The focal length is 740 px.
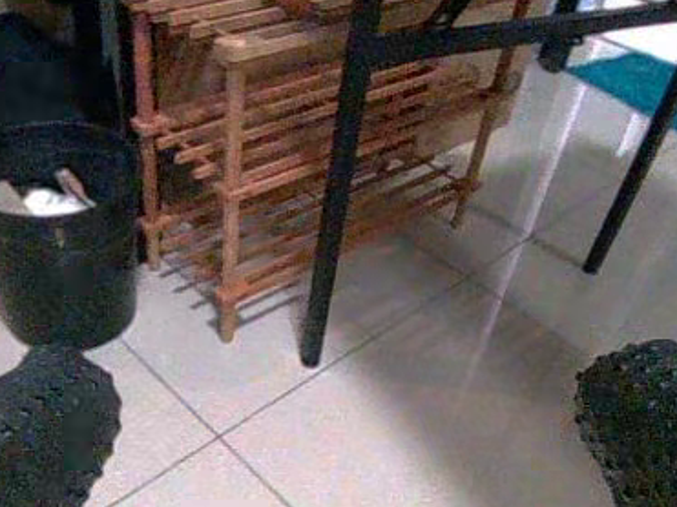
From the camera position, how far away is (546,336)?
3.712 ft

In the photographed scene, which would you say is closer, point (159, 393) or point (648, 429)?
point (648, 429)

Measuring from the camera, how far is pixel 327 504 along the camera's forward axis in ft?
2.863

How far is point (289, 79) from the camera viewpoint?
3.140ft

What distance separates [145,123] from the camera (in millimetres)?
993

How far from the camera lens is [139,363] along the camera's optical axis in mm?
1005

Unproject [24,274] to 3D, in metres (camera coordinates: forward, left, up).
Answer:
(0.901, 0.390, -0.026)

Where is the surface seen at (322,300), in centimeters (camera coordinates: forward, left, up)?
(96.3, 2.2, -6.2)

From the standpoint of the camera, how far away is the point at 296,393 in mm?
996

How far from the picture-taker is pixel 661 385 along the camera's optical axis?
8.2 centimetres

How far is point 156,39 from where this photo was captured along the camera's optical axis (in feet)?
3.228

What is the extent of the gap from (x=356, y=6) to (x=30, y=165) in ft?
1.670

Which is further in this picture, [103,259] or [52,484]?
[103,259]

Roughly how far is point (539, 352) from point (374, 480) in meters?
0.346

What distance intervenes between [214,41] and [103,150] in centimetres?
27.8

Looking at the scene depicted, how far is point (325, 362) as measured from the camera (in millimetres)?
1045

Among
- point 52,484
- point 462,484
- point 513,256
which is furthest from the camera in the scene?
point 513,256

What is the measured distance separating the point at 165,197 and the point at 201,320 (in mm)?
191

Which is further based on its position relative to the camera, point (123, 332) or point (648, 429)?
point (123, 332)

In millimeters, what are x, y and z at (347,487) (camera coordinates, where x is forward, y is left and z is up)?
(893, -11, -289)

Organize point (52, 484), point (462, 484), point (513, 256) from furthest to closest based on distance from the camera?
point (513, 256), point (462, 484), point (52, 484)

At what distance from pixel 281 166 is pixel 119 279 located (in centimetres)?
26.3

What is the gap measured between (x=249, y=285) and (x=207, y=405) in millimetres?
179
